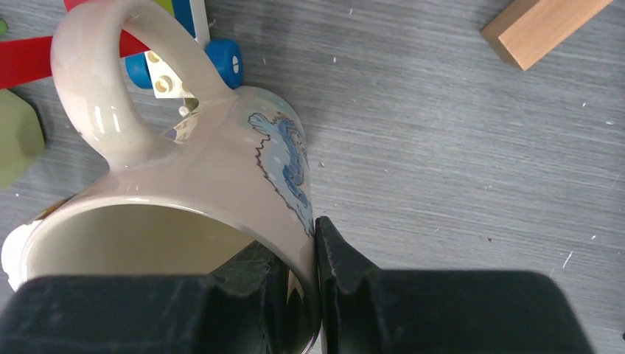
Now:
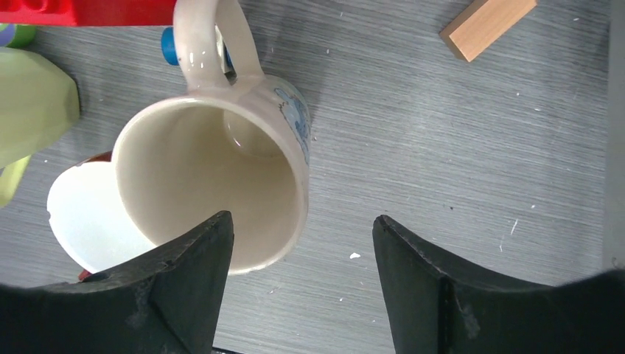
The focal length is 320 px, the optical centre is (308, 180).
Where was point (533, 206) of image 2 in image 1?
[594, 237]
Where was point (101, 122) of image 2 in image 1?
[71, 152]
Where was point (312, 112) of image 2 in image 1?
[317, 134]
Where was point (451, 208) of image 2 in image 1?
[489, 239]
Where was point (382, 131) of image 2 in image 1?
[404, 154]
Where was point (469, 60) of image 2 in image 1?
[524, 67]
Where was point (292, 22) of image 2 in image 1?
[287, 25]
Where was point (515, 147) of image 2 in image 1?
[575, 170]
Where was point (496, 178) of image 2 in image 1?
[547, 206]
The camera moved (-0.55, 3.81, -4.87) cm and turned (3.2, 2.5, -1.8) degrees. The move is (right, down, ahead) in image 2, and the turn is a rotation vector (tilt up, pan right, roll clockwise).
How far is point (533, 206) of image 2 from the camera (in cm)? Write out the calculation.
Same point in image 1: (594, 237)
Lens distortion: small
Without the rotation = (594, 237) rotated by (-3.2, -2.5, 1.8) degrees = (571, 262)
Parallax in y = 262 - 206 = 56 px
Pixels from centre = 262 - 180 = 82 px
Depth = (focal length * move down - pixels from centre * move ahead) / parallax = (320 * 3.81 - 82 * (-4.87)) / 56 = (1219.2 - (-399.34)) / 56 = 1618.54 / 56 = 28.9 cm
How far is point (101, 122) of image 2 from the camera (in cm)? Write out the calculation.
Same point in image 1: (71, 152)
Lens distortion: small
Without the rotation = (71, 152) rotated by (-3.2, -2.5, 1.8) degrees = (50, 161)
Parallax in x = 50 - 101 = -51 px
Pixels from centre = 50 - 308 = -258 px
Depth = (focal length * move right - pixels from centre * move ahead) / parallax = (320 * (-0.55) - (-258) * (-4.87)) / (-51) = (-176 - 1256.46) / (-51) = -1432.46 / (-51) = 28.1 cm
